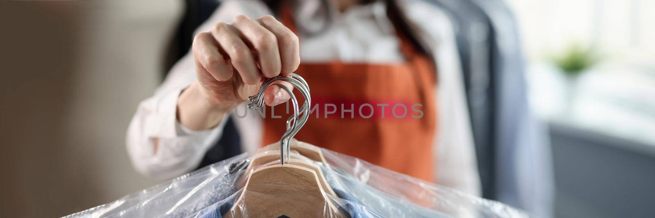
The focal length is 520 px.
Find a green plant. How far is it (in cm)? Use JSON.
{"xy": [576, 59], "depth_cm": 173.6}
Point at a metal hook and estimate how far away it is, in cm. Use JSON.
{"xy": [297, 113], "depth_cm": 44.5}
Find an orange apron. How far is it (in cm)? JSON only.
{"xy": [379, 124], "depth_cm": 89.4}
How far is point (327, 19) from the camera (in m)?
0.94
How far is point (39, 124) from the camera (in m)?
0.69
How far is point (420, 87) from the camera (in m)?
0.93
